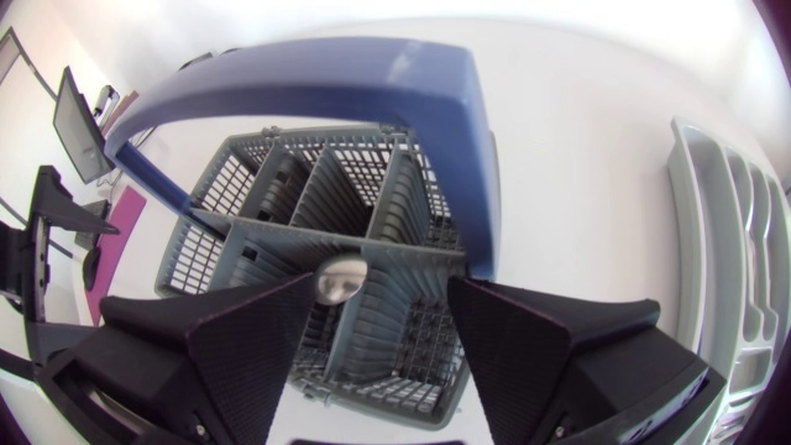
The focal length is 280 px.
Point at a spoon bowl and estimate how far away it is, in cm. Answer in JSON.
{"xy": [338, 278], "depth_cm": 14.5}
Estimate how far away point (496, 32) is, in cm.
39.9
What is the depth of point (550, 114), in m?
0.282
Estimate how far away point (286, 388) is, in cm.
20.9
